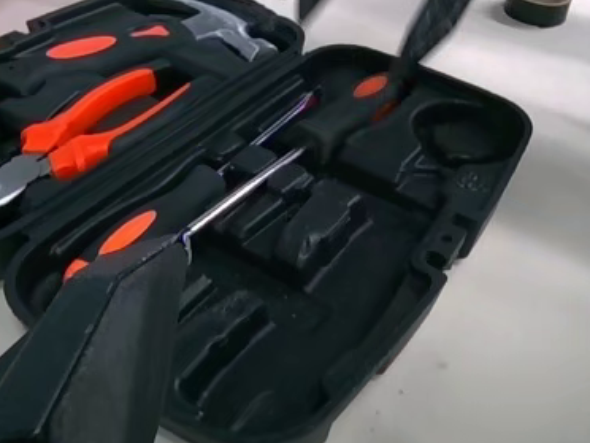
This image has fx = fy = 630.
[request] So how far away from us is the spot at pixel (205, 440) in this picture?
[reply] Approx. 187mm.
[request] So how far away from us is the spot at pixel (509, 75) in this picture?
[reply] Approx. 393mm.
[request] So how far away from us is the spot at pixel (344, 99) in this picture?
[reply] Approx. 326mm.
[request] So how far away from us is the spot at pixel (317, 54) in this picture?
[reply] Approx. 350mm.
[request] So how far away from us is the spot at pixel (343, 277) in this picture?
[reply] Approx. 249mm.
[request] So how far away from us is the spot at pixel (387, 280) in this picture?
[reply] Approx. 246mm.
